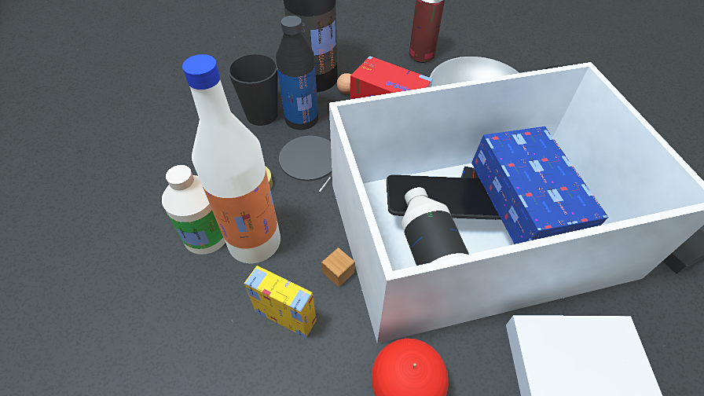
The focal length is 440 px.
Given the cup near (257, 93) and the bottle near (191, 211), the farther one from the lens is the cup.
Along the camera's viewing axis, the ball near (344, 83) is 814 millimeters out.
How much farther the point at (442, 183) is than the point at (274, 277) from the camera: 137 millimeters.
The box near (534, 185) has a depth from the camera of 570 millimeters.
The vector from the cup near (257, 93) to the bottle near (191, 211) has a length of 256 millimeters.
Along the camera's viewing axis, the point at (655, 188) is 550 millimeters out.
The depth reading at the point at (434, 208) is 555 millimeters.
